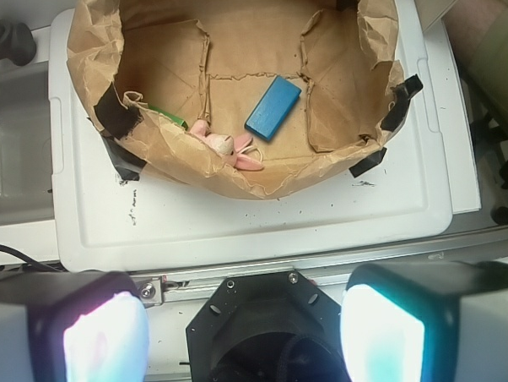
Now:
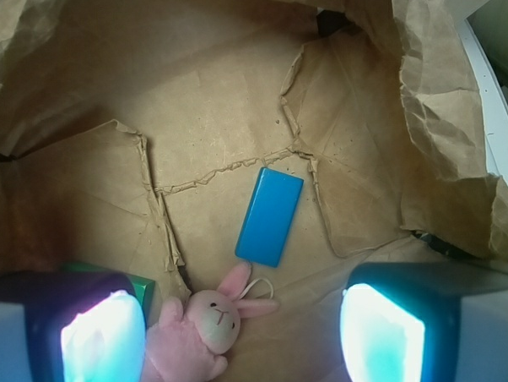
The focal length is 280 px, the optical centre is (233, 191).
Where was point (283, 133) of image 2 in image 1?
[296, 63]
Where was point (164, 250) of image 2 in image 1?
[200, 109]
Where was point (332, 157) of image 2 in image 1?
[324, 86]
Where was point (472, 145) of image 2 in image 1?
[386, 44]
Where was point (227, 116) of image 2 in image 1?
[264, 42]
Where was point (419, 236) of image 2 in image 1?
[366, 141]
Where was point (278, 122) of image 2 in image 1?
[295, 55]
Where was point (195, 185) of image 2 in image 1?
[231, 78]
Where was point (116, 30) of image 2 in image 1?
out of view
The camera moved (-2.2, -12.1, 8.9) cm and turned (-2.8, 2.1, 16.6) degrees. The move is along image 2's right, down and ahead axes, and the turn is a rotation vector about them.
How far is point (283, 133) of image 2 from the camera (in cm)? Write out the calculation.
Match in image 1: (296, 63)
Lens distortion: small
With the camera's turn undone = (296, 63) rotated by (2.8, -2.1, -16.6) degrees = (245, 35)
Disparity in y = 35 − 133 = -98 px
Pixels from centre = 35 − 191 = -156 px
Depth = (focal length × move down − pixels from centre × move ahead) / disparity = (280 × (-12.1) − (-156) × 8.9) / (-98) = (-3388 − (-1388.4)) / (-98) = -1999.6 / (-98) = 20.4 cm
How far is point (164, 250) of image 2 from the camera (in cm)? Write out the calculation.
Match in image 1: (200, 109)
Lens distortion: small
With the camera's turn undone = (200, 109) rotated by (2.8, -2.1, -16.6) degrees = (165, 108)
Disparity in y = 108 − 250 = -142 px
Pixels from centre = 108 − 191 = -83 px
Depth = (focal length × move down − pixels from centre × move ahead) / disparity = (280 × (-12.1) − (-83) × 8.9) / (-142) = (-3388 − (-738.7)) / (-142) = -2649.3 / (-142) = 18.7 cm
